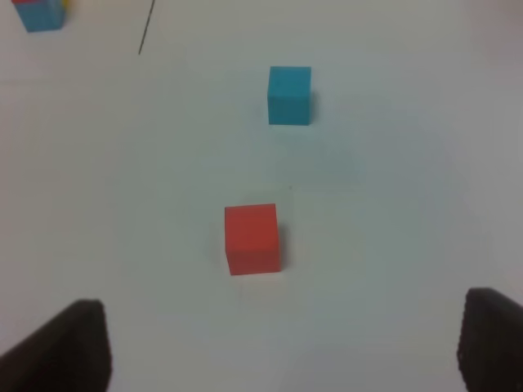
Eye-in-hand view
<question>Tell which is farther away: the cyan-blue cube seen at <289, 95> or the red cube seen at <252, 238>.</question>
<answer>the cyan-blue cube</answer>
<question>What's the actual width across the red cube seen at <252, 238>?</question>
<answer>40 millimetres</answer>
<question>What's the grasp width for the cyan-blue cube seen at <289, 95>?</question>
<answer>41 millimetres</answer>
